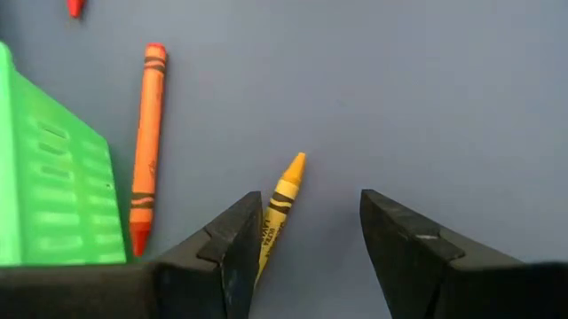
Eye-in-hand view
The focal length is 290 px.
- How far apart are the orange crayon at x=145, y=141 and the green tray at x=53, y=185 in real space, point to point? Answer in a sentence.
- The actual distance between the orange crayon at x=145, y=141 and the green tray at x=53, y=185 is close to 42mm.
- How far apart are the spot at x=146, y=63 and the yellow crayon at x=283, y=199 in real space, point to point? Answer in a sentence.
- The actual distance between the spot at x=146, y=63 and the yellow crayon at x=283, y=199 is close to 87mm.
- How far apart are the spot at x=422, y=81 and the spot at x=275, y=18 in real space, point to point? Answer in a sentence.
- The actual distance between the spot at x=422, y=81 and the spot at x=275, y=18 is close to 72mm.
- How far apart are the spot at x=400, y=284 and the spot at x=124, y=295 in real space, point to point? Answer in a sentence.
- The actual distance between the spot at x=400, y=284 and the spot at x=124, y=295 is close to 68mm.
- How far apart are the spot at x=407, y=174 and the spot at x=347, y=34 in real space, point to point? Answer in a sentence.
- The actual distance between the spot at x=407, y=174 and the spot at x=347, y=34 is close to 68mm.
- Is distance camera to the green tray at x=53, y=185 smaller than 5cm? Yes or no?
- No
